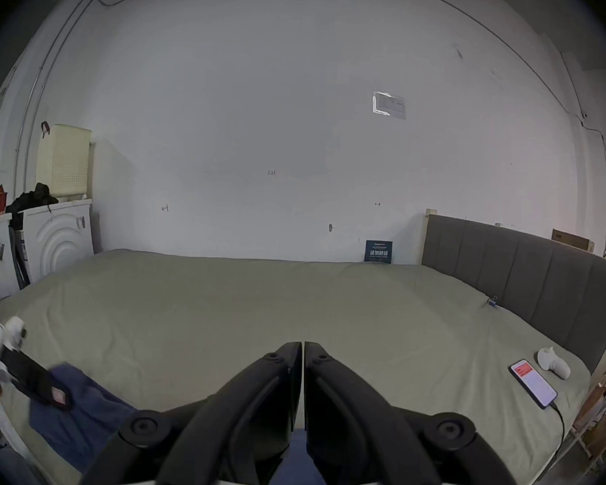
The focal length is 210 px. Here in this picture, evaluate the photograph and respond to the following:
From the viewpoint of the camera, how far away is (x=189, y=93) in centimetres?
93.8

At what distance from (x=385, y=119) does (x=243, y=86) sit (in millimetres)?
846

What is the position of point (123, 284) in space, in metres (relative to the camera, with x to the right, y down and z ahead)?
(-0.684, 0.153, 0.602)

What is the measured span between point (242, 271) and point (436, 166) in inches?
51.99

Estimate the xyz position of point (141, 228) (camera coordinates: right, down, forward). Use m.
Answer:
(-1.009, -0.097, 1.074)

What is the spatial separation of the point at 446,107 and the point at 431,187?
641 mm

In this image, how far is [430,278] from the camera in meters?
0.850

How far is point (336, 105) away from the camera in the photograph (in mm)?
1034

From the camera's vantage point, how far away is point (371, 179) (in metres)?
1.134

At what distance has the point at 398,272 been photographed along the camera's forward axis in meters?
0.986

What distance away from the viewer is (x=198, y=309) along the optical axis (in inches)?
21.11

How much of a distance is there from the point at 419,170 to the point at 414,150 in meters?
0.132

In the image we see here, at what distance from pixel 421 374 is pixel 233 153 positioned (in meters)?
1.211

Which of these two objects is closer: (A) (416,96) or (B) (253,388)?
(B) (253,388)

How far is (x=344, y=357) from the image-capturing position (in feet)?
1.312

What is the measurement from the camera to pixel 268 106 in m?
1.007

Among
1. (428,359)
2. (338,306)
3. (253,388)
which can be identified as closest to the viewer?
(253,388)

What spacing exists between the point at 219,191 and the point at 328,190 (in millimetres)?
601

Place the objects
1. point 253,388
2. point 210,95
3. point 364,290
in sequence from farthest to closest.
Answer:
point 210,95, point 364,290, point 253,388

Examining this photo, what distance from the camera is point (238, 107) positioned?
99.3cm

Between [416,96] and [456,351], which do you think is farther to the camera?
[416,96]

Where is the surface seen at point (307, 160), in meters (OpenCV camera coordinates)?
(0.022, -0.442, 1.089)

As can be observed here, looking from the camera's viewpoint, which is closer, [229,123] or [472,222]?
[472,222]
